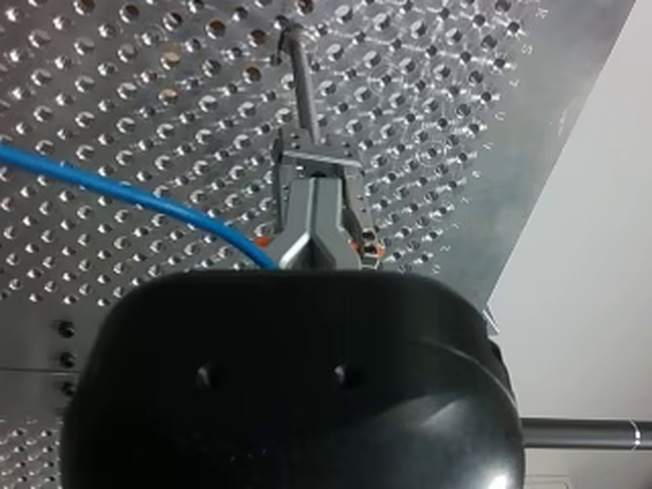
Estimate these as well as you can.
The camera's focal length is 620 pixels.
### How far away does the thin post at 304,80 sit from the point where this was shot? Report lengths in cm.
~27.6cm

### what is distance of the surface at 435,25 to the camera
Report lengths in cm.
~31.6cm

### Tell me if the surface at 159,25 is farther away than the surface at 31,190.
no

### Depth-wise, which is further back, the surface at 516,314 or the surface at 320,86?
the surface at 516,314

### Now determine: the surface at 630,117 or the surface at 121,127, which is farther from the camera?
the surface at 630,117

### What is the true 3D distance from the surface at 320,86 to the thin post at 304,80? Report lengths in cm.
~6.0cm

